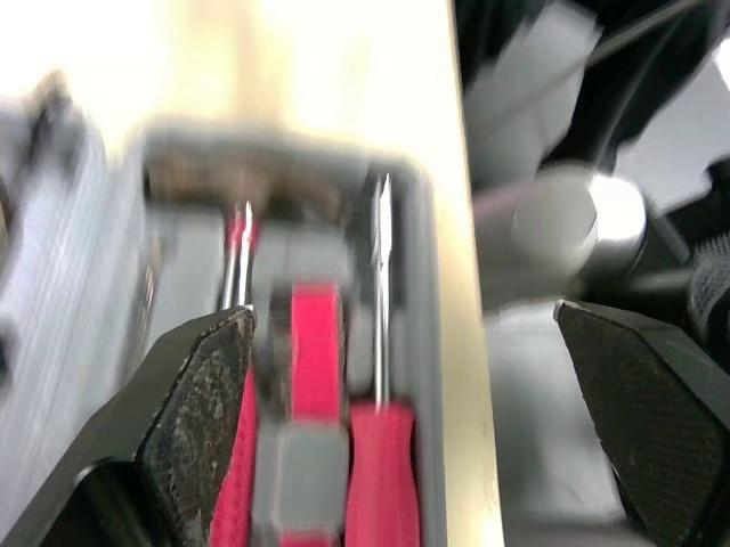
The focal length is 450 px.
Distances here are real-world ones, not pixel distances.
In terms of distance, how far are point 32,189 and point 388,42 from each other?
177 millimetres

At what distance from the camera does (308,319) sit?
155 mm

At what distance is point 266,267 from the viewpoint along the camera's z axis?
160 millimetres

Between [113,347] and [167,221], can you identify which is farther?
[167,221]

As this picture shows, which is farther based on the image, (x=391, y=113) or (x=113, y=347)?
(x=391, y=113)

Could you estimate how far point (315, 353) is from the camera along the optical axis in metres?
0.150

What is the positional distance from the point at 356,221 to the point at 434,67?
0.110 metres

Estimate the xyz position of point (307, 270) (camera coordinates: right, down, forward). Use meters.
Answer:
(-0.022, -0.001, 0.161)

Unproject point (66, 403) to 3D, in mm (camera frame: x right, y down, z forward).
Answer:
(-88, 38, 129)

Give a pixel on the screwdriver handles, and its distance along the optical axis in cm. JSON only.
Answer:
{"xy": [383, 479], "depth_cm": 13.6}

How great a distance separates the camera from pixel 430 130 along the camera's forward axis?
0.714ft

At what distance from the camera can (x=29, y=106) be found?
0.170 meters

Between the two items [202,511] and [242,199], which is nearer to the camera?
[202,511]

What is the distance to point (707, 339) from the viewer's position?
0.757 feet

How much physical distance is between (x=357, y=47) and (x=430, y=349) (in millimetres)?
162

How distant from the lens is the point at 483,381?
0.175 m

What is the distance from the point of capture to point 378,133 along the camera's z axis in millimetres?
211

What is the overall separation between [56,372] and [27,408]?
12mm
